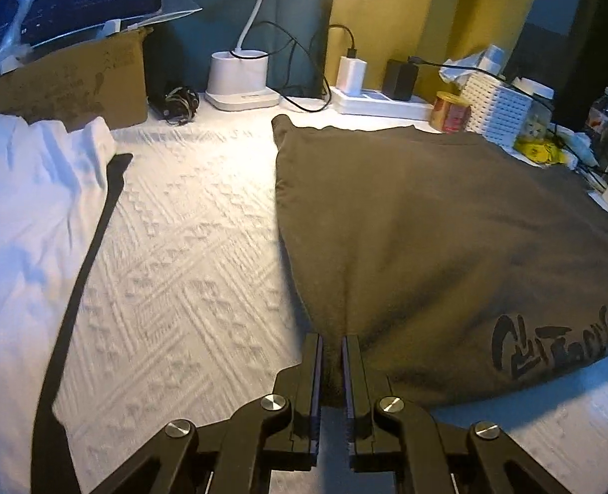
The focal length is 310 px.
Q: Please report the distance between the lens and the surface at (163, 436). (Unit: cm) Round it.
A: ~6 cm
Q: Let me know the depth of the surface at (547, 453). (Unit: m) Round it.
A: ~0.11 m
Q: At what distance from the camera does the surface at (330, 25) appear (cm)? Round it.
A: ~38 cm
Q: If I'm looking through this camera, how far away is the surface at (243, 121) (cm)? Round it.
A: ~36 cm
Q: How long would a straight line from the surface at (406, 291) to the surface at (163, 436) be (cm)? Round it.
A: ~14 cm
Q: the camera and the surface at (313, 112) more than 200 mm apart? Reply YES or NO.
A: YES
